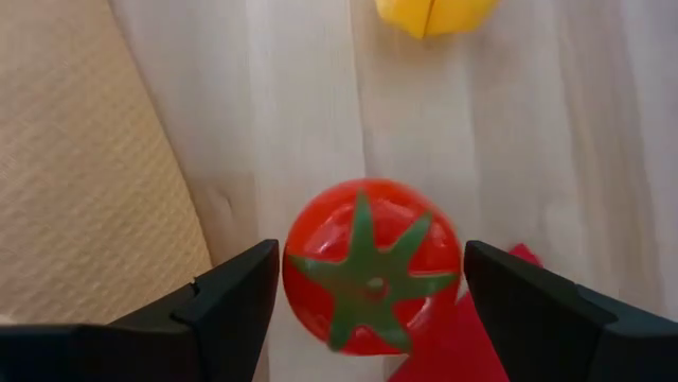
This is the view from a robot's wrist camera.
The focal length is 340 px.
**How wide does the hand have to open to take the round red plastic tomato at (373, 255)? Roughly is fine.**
Roughly 5cm

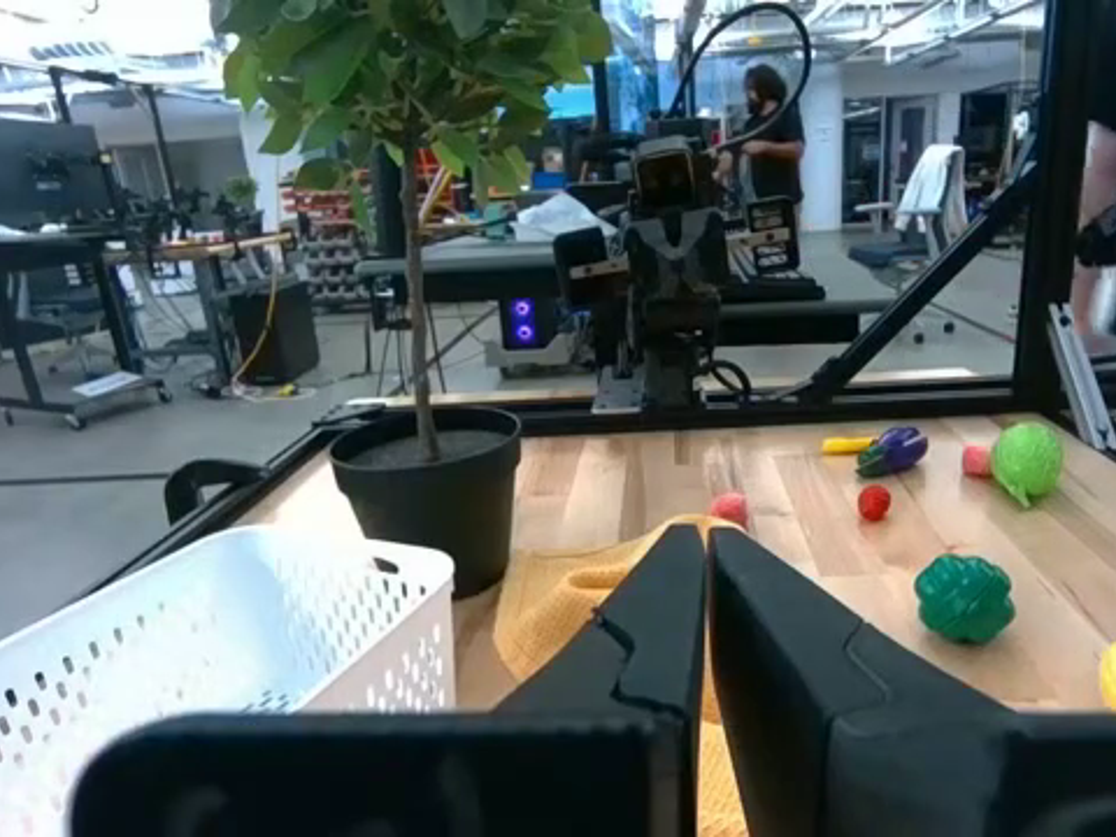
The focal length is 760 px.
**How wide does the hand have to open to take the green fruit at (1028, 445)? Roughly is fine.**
Roughly 5cm

